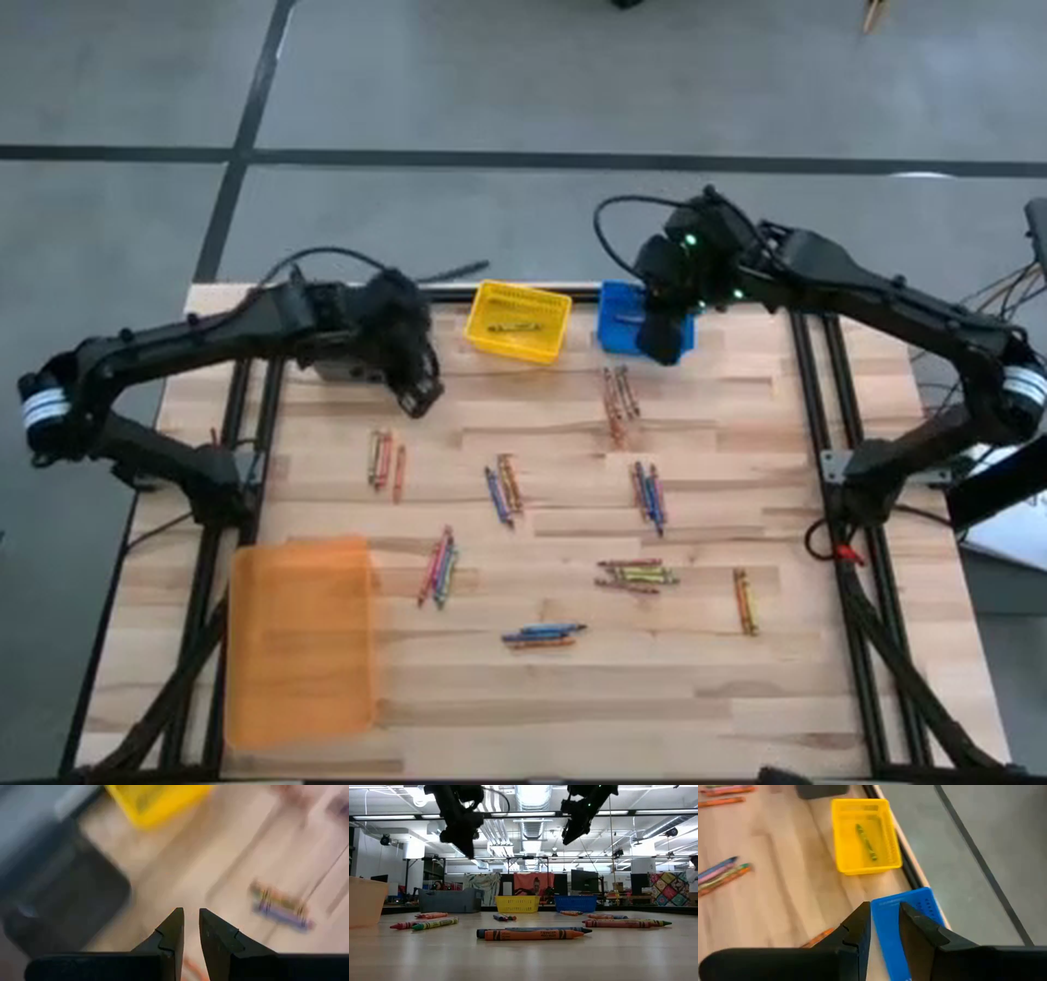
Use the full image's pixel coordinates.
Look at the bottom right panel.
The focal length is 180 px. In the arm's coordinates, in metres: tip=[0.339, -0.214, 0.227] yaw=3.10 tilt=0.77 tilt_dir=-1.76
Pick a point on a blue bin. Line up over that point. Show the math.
Blue bin: pixel (886, 925)
Spot straight below the gripper: (861, 942)
Offset right in the picture ≈ 0.048 m
Offset up in the picture ≈ 0.030 m
Picture right, in the arm's axes = (cos(yaw), sin(yaw)) = (cos(3.10), sin(3.10)) = (-0.999, 0.042)
Picture up, in the arm's axes = (-sin(yaw), cos(yaw)) = (-0.042, -0.999)
Move = offset right × picture right + offset up × picture up = 0.048 × (-0.999, 0.042) + 0.030 × (-0.042, -0.999) = (-0.049, -0.028) m
Target = tip + move = (0.339, -0.214) + (-0.049, -0.028) = (0.290, -0.242) m
Distance to move = √((-0.049)² + (-0.028)²) = 0.056 m
Already lined up (within 0.02 m)? 0.056 ≥ 0.02, so no
